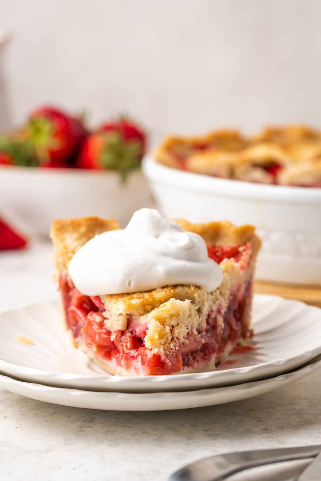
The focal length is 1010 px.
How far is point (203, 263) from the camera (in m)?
0.409
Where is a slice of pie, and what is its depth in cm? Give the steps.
Pixel: (163, 309)
Edges: (62, 309), (250, 302)
Apparent size = √((250 − 62)² + (309 − 302)²) = 188 px
Actual size ≈ 7.8 cm
Distance = focal length × actual size ÷ apparent size = 1010 × 7.8 ÷ 188 = 41.9 cm
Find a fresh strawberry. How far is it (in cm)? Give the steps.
Pixel: (113, 148)
Edges: (77, 159), (145, 138)
Apparent size = √((145 − 77)² + (159 − 138)²) = 71 px
Actual size ≈ 5.3 cm
Distance = focal length × actual size ÷ apparent size = 1010 × 5.3 ÷ 71 = 75.4 cm
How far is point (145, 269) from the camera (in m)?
0.395
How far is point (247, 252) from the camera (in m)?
0.459
